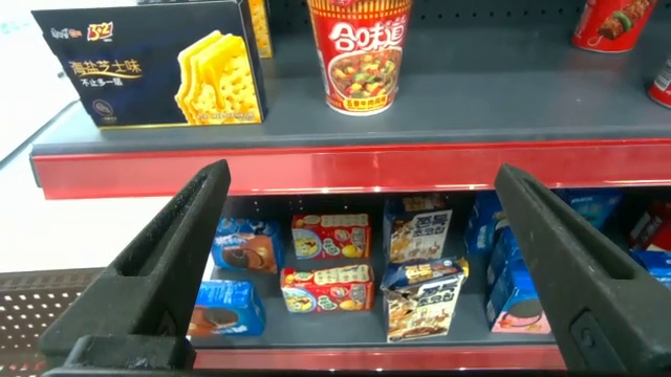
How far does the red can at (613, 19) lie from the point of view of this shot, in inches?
15.3 in.

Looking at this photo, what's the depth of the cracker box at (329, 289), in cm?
56.3 cm.

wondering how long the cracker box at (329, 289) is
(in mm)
148 mm.

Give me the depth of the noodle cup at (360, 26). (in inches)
10.5 in.

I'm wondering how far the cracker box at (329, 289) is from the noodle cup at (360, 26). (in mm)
416 mm.

